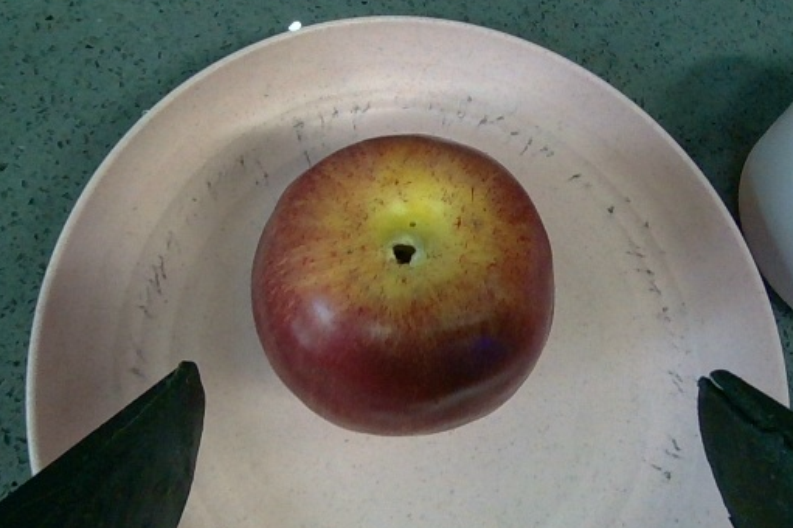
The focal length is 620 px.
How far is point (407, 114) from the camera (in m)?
0.224
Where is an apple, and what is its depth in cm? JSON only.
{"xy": [402, 283], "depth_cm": 12.9}
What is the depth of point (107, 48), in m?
0.218
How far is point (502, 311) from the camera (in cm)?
13.2
